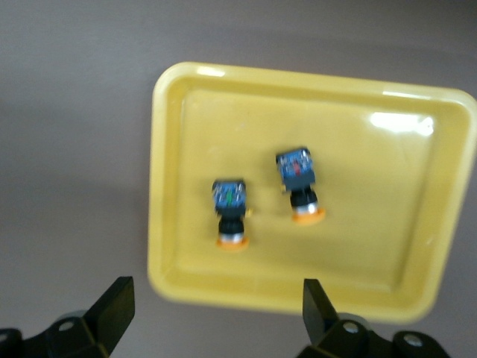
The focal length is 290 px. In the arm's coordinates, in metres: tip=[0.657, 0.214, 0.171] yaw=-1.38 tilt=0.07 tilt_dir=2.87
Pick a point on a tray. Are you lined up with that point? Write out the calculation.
Tray: at (179, 149)
Going straight down, the gripper lands at: (233, 210)
Offset right in the picture ≈ -0.061 m
Offset up in the picture ≈ 0.065 m
Picture right, in the arm's axes = (cos(yaw), sin(yaw)) = (cos(-1.38), sin(-1.38)) = (0.190, -0.982)
Picture up, in the arm's axes = (-sin(yaw), cos(yaw)) = (0.982, 0.190)
Move = offset right × picture right + offset up × picture up = -0.061 × (0.190, -0.982) + 0.065 × (0.982, 0.190) = (0.052, 0.072) m
New position = tip + move = (0.657, 0.214) + (0.052, 0.072) = (0.709, 0.286) m
Distance to move = √(0.052² + 0.072²) = 0.089 m
Lined up (within 0.02 m)? 0.089 ≥ 0.02, so no
